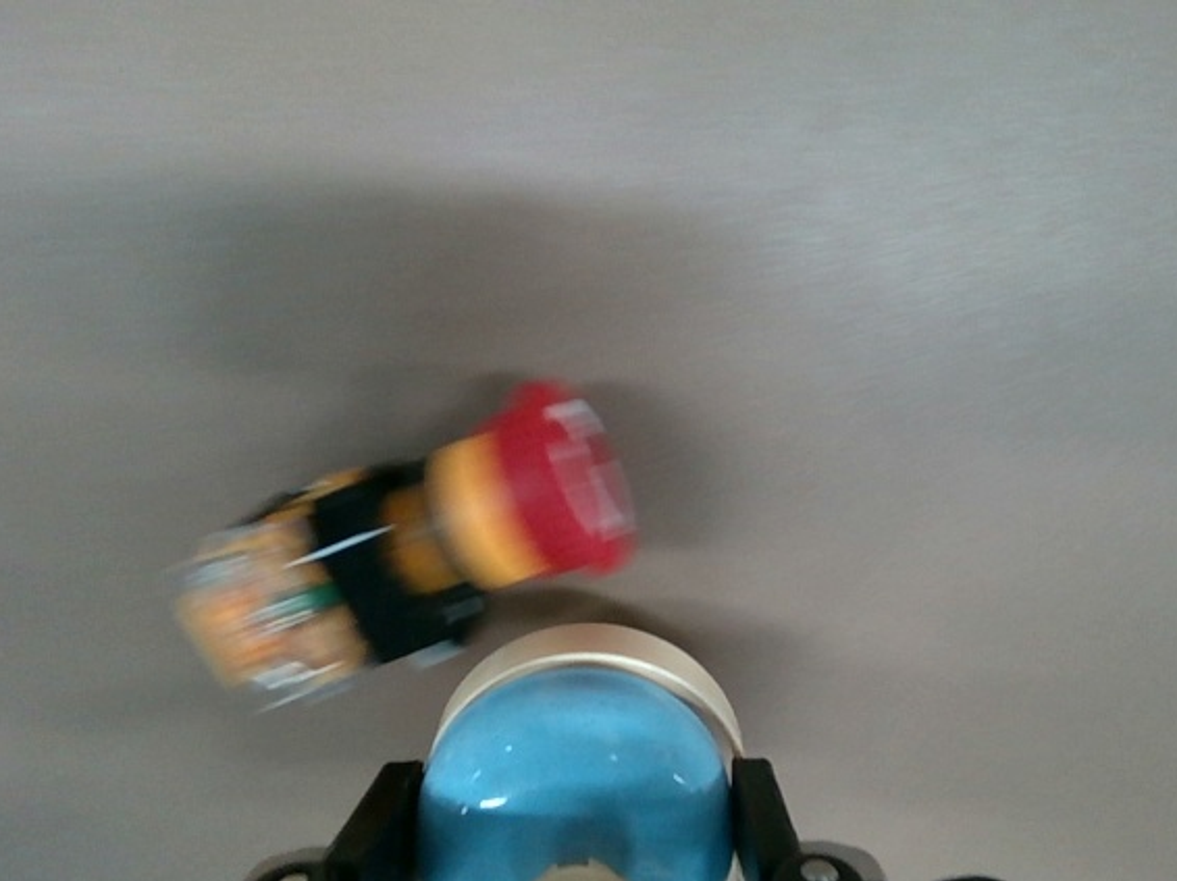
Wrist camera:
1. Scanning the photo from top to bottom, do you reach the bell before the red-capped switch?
no
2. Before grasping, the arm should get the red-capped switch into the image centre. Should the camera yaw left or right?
left
